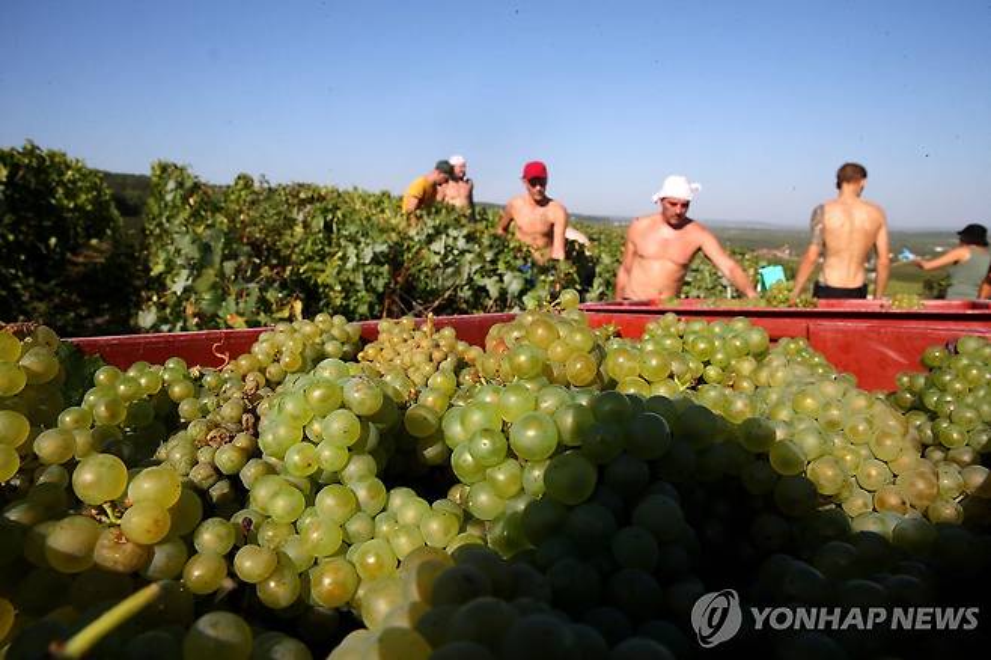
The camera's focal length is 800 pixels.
The man wearing white hat near (670, 247) lies at roughly 15.0 ft from the camera.
